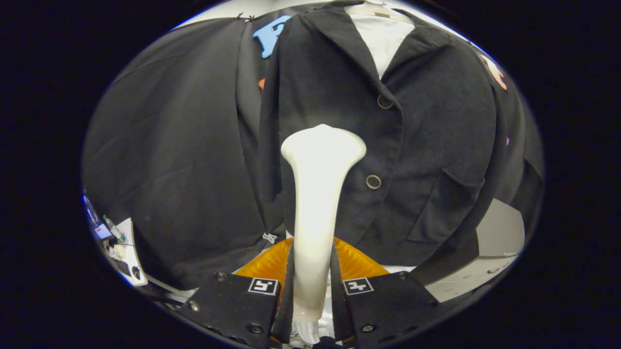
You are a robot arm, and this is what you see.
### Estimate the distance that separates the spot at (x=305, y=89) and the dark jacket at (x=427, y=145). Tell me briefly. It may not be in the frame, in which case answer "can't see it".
The spot at (x=305, y=89) and the dark jacket at (x=427, y=145) sit about 187 mm from each other.

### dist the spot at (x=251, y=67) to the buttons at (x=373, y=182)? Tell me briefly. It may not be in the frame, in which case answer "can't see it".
Straight-line distance, the spot at (x=251, y=67) to the buttons at (x=373, y=182): 848 mm.

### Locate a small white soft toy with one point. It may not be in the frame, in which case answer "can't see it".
can't see it

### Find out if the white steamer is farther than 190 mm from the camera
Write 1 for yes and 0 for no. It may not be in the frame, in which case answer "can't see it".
0

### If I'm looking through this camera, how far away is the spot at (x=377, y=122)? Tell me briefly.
From where the picture was taken, the spot at (x=377, y=122) is about 171 mm away.

